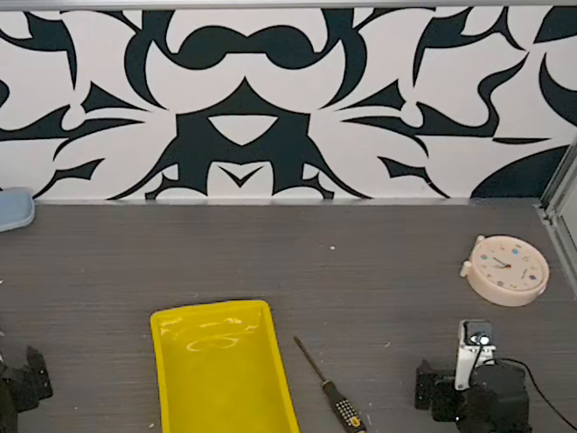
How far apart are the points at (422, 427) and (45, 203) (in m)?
0.773
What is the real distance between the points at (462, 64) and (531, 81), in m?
0.129
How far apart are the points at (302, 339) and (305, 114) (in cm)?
39.3
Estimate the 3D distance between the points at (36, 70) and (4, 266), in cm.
34.9
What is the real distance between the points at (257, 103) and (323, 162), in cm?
18.2
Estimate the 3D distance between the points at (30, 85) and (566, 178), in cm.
96.2
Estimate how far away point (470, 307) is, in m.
1.097
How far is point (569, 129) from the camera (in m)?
1.158
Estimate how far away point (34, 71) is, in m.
1.067
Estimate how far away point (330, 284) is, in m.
1.126
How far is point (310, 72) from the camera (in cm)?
108.1
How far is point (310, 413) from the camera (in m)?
0.971
